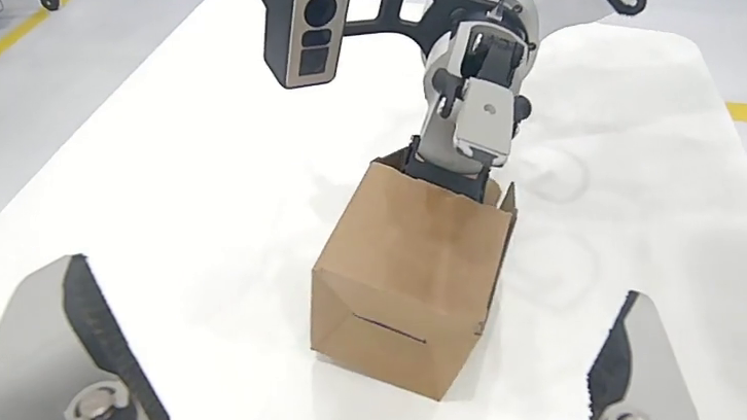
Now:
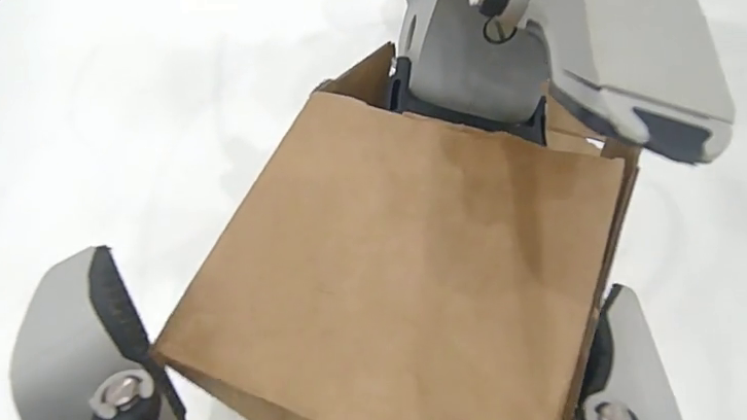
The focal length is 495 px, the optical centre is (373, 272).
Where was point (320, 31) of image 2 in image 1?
[326, 159]
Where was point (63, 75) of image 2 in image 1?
[139, 178]
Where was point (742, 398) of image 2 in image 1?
out of view
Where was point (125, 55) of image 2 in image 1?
[184, 166]
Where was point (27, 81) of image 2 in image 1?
[113, 180]
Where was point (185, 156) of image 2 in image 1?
[219, 249]
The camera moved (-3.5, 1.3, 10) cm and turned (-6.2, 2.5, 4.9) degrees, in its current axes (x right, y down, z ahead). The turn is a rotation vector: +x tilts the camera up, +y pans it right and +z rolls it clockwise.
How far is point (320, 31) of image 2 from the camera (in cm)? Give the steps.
Match in image 1: (326, 159)
Lens distortion: small
With the camera's turn undone = (326, 159) rotated by (6.2, -2.5, -4.9) degrees = (290, 106)
Parallax in y = 106 − 31 = 75 px
Pixels from centre = 106 − 272 = -166 px
Depth = (focal length × move down − pixels from centre × move ahead) / parallax = (495 × 1.3 − (-166) × 10) / 75 = (643.5 − (-1660)) / 75 = 2303.5 / 75 = 30.7 cm
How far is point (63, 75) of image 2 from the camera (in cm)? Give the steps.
Match in image 1: (139, 178)
Lens distortion: too large to triangulate
Estimated depth ≈ 28.3 cm
